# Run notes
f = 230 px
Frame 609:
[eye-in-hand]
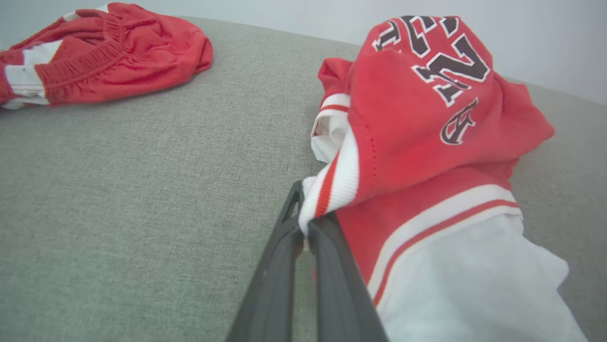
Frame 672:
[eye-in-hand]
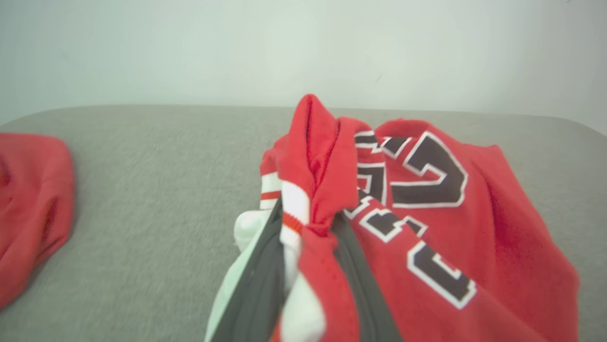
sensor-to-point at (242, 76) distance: 46.1cm
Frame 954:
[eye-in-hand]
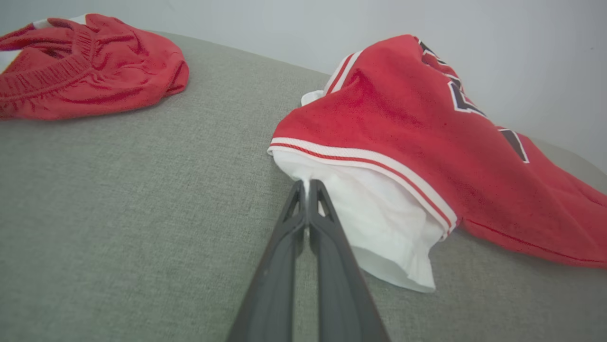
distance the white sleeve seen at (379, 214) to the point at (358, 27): 52.0cm
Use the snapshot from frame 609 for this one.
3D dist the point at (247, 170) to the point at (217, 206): 3.4cm
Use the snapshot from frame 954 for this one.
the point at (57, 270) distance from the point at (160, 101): 16.1cm
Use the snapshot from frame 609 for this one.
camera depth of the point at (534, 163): 22.4cm
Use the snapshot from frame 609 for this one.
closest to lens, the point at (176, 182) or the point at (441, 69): the point at (176, 182)
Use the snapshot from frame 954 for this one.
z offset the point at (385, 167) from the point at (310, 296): 4.0cm
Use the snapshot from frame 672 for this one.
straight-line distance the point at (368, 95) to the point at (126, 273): 52.8cm
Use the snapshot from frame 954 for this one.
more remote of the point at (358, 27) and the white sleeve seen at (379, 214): the point at (358, 27)
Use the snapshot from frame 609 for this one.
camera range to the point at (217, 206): 15.6cm
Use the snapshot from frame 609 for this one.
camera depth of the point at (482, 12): 49.8cm
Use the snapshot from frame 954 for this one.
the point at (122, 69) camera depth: 22.6cm
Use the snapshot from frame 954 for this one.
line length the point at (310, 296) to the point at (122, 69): 27.7cm
